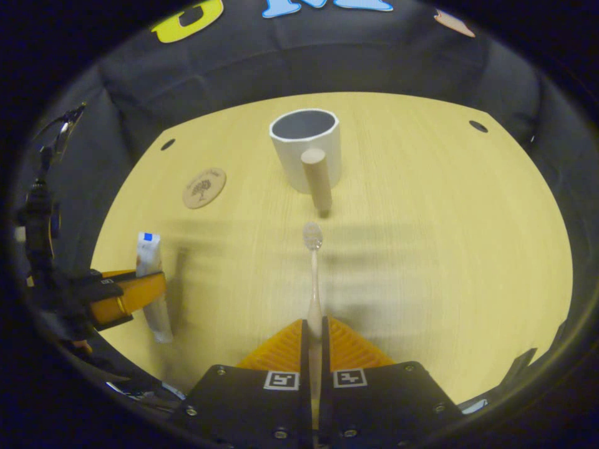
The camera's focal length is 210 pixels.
> Quick check: how far is the coaster at (204, 188) from the cup at (304, 144) in cm?
21.6 cm
> Quick check: how far is the surface at (228, 235) from the surface at (301, 144) in cm?
16.6 cm
> Quick check: how far is the surface at (210, 315) from the surface at (423, 213) in cm?
31.1 cm
